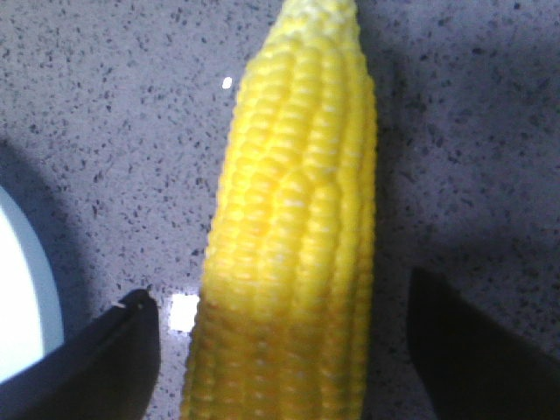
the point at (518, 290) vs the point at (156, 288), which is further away point at (156, 288)
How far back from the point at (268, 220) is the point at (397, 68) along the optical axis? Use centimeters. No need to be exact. 4
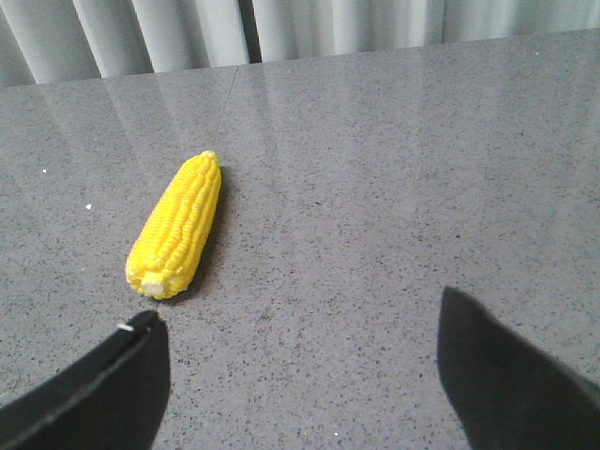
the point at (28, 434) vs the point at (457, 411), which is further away point at (457, 411)
